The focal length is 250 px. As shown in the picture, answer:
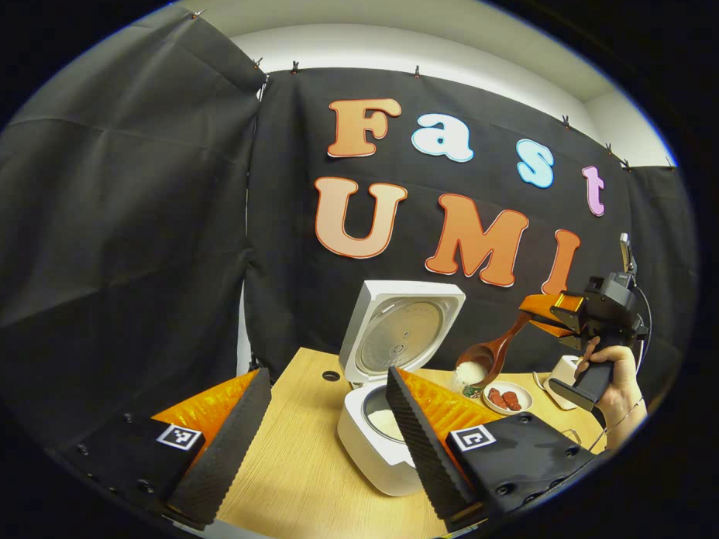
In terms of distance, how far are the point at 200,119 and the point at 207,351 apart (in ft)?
2.978

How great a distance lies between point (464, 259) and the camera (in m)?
0.822

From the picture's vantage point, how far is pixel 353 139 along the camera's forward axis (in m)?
0.810

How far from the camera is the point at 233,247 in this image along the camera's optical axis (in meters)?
0.844

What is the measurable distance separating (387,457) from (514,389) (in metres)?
0.667

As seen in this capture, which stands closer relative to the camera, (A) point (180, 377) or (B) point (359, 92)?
(A) point (180, 377)

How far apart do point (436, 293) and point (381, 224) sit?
19.18 inches

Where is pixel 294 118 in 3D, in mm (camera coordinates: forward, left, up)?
(821, 243, 714)

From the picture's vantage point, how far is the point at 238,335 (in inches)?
37.43

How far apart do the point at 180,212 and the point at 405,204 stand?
2.351 feet

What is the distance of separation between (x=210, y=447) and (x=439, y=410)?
99 mm

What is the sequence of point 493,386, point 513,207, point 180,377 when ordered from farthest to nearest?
point 513,207, point 493,386, point 180,377

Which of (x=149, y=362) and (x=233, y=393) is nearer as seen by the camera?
(x=233, y=393)

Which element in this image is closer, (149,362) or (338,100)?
(149,362)

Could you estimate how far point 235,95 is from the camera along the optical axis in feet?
2.054

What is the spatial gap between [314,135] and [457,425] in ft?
3.348

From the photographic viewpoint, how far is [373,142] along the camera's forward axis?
804 mm

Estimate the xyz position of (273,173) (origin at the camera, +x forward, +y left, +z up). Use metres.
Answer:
(0.869, 0.330, 0.432)

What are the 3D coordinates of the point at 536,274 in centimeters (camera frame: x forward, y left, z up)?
(79.5, -70.1, -1.9)

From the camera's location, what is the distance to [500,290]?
2.701 ft

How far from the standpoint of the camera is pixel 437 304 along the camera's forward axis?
442 millimetres

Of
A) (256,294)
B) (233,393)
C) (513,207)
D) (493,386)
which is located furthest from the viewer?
(256,294)

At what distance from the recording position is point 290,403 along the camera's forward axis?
20.98 inches
